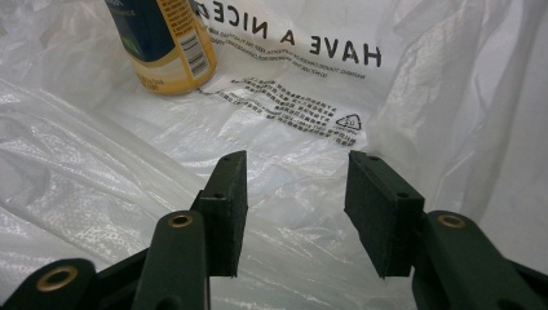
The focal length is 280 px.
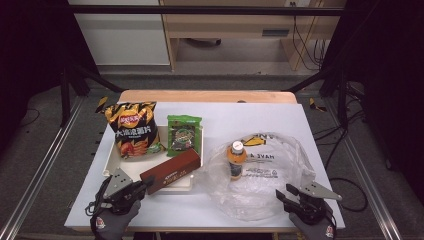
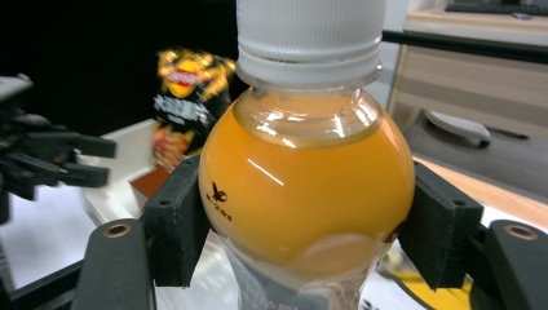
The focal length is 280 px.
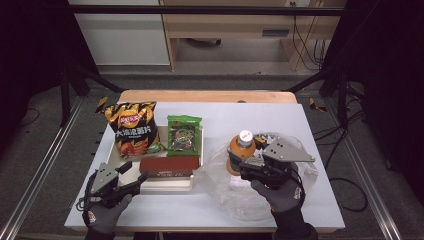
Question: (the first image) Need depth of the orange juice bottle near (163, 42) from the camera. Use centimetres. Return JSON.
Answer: {"result_cm": 18.0}

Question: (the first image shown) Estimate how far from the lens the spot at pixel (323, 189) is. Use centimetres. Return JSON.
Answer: {"result_cm": 14.9}

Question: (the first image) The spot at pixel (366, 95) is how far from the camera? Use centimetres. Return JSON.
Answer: {"result_cm": 18.5}

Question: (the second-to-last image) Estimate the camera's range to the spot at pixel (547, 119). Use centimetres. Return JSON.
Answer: {"result_cm": 111.0}

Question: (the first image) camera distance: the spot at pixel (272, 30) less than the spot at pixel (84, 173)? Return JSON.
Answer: {"result": false}

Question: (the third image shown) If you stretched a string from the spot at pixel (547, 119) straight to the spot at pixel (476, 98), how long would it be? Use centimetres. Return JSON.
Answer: {"result_cm": 25.2}

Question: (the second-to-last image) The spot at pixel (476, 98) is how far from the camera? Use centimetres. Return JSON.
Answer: {"result_cm": 124.6}

